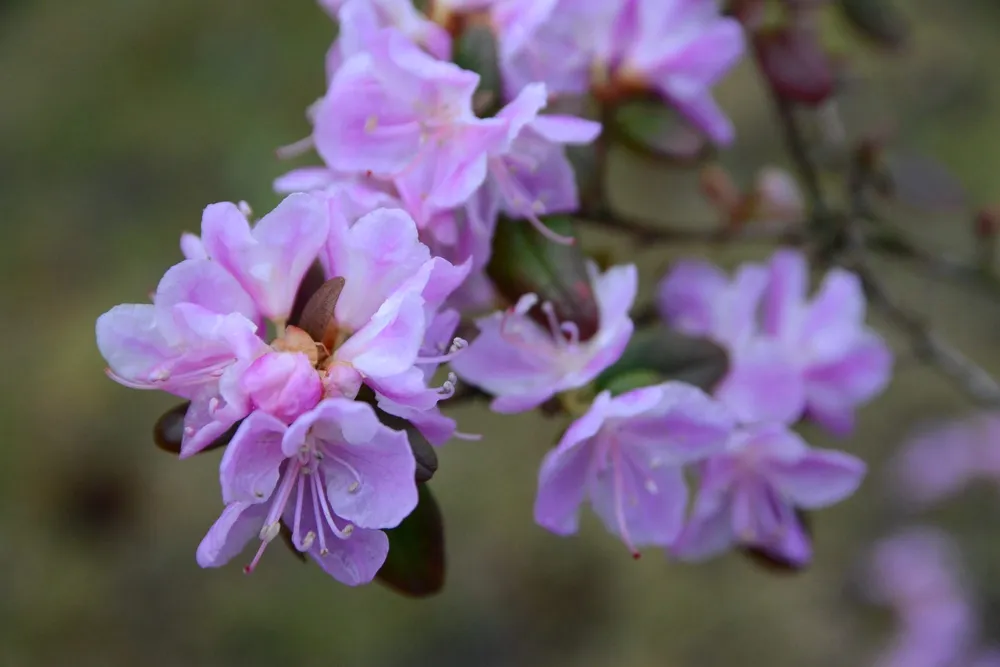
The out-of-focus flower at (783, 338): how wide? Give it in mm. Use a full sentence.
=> The out-of-focus flower at (783, 338) is roughly 36 mm across.
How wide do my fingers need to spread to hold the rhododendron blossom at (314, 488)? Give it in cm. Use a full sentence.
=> Edge to edge, the rhododendron blossom at (314, 488) spans 2.9 cm.
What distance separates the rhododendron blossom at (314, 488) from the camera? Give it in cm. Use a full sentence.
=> In this image, the depth of the rhododendron blossom at (314, 488) is roughly 21.9 cm.
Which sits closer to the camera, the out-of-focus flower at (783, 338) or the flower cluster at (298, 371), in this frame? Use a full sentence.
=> The out-of-focus flower at (783, 338) and the flower cluster at (298, 371) differ in depth, and the closer of them is the flower cluster.
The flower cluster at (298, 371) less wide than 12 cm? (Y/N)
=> Y
